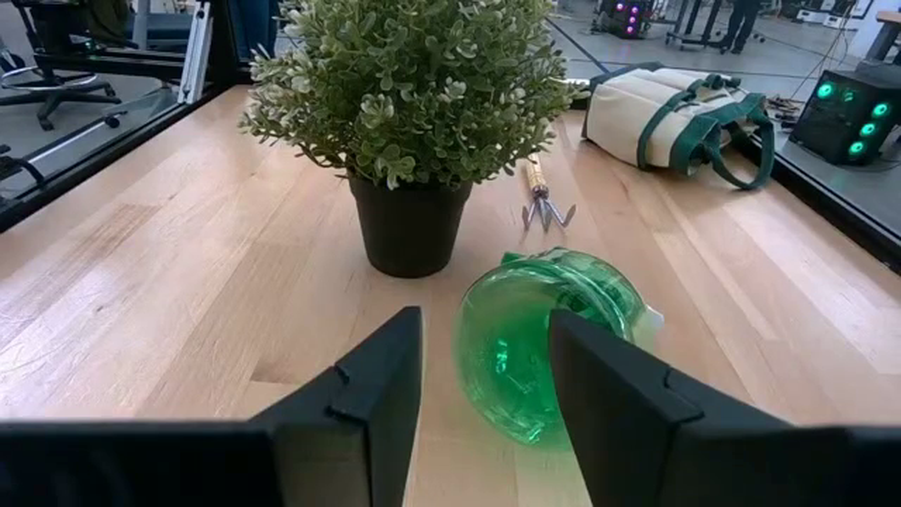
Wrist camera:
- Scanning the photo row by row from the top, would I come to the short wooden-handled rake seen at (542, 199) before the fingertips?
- Yes.
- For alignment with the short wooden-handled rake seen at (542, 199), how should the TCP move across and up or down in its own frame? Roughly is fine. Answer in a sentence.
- The alignment correction needed for the short wooden-handled rake seen at (542, 199) in gripper coordinates is 3 in right and 2 in down.
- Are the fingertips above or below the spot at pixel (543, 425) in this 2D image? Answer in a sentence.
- In the 2D image, the fingertips are above the spot at pixel (543, 425).
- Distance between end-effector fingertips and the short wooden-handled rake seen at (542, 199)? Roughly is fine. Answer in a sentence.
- The short wooden-handled rake seen at (542, 199) is located 14 in from the end effector's fingertips.
